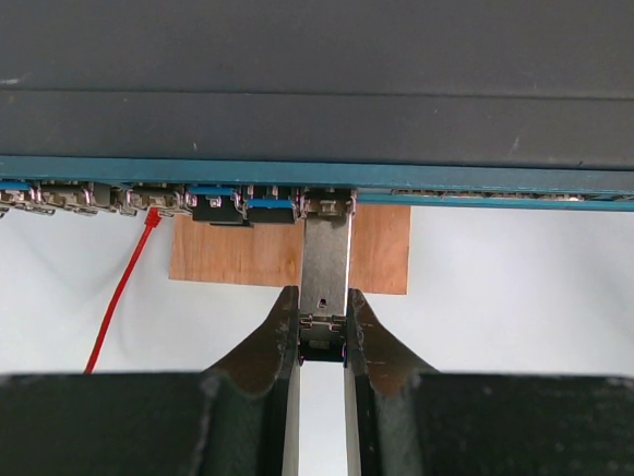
The camera's distance to the switch at x=326, y=79 comes out to 10 centimeters.
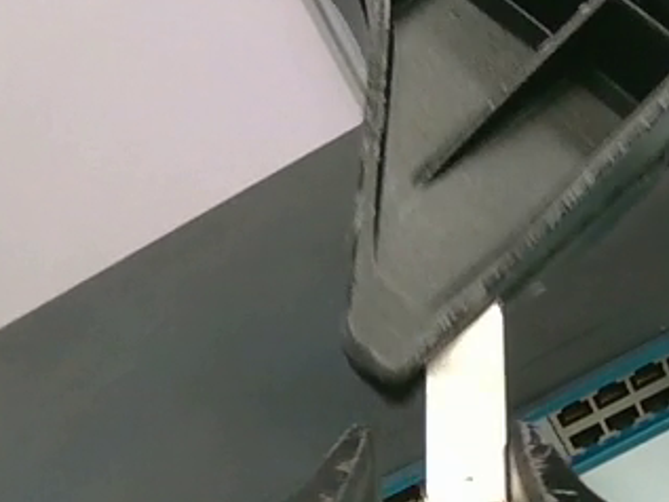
The camera's distance to the spot at pixel x=566, y=13 comes out to 17 centimeters.
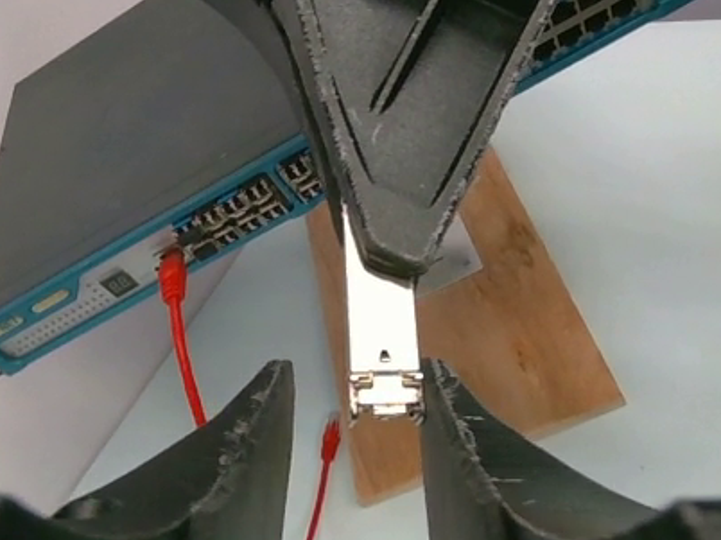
The camera's distance to the spot at pixel x=74, y=330 comes out to 41 centimeters.
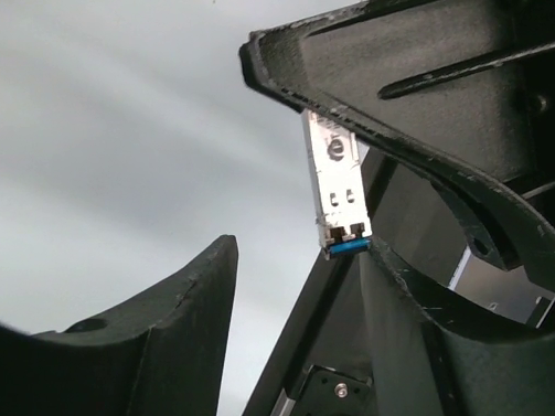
The camera's distance to the spot at pixel x=553, y=51 comes out to 11 centimeters.
